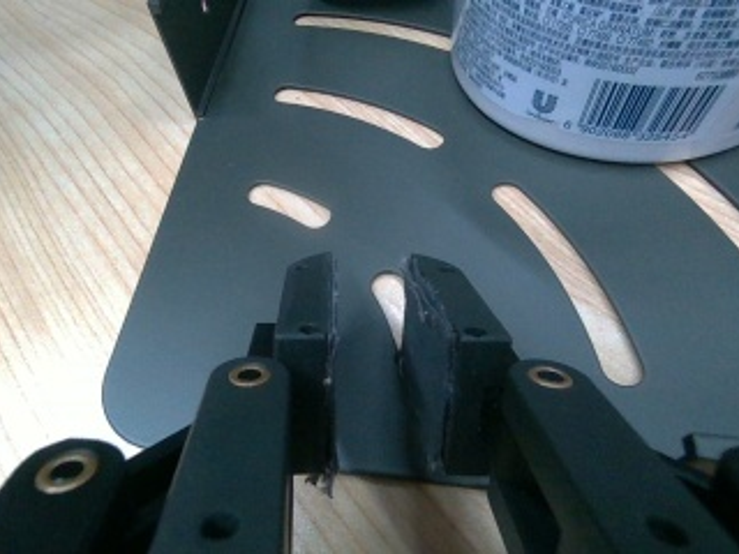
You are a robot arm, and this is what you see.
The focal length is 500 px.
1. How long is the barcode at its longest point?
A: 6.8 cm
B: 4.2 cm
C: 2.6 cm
C: 2.6 cm
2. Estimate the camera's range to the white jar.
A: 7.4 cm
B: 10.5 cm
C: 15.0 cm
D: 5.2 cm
B: 10.5 cm
